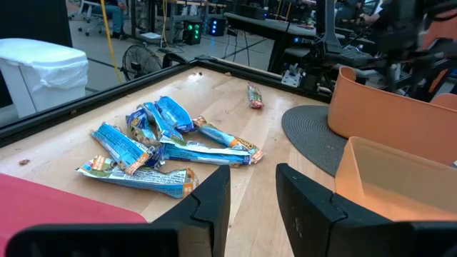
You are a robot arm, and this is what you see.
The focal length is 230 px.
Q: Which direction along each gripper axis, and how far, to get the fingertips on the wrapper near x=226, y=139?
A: 1.8 cm left, then 8.1 cm down, then 24.1 cm forward
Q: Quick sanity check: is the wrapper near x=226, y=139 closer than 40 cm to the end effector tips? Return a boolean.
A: true
